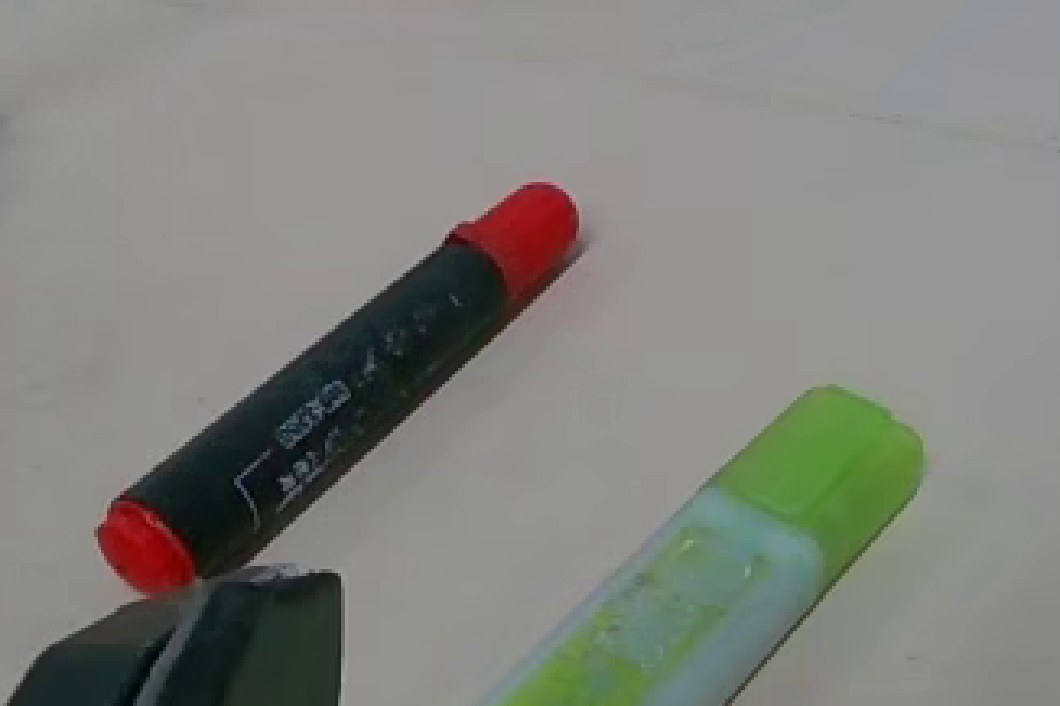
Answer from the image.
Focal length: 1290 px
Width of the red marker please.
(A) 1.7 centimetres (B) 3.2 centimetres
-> (A) 1.7 centimetres
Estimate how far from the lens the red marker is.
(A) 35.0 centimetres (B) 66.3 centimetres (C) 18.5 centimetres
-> (C) 18.5 centimetres
